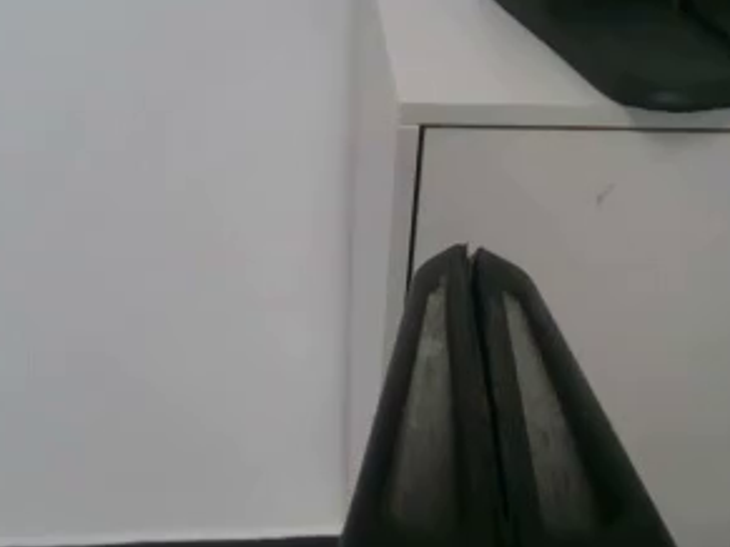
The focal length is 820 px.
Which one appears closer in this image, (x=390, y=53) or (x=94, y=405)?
(x=390, y=53)

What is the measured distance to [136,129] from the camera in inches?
20.57

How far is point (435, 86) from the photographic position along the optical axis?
26.5cm

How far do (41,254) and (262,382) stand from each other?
18.7 centimetres

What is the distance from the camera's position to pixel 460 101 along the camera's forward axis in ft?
0.844

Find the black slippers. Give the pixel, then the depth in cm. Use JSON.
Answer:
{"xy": [686, 1], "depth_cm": 31.7}

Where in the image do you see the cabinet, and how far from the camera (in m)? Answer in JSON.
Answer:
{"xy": [658, 352], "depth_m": 0.320}

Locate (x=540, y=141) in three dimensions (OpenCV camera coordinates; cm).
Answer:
(5.7, -4.2, 26.5)

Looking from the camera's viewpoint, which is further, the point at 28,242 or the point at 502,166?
the point at 28,242

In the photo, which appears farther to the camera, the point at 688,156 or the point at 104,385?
the point at 104,385

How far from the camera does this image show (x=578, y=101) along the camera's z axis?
10.31 inches

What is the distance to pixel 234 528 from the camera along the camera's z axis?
2.465 ft

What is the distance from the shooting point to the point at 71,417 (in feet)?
2.150

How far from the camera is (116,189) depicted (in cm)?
54.4

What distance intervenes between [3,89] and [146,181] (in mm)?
98

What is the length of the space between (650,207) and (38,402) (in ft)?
1.709

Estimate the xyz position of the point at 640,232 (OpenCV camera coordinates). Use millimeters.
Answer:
(97, -14, 285)

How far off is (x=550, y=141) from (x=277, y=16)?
27.1 centimetres

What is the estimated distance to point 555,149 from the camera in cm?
26.6
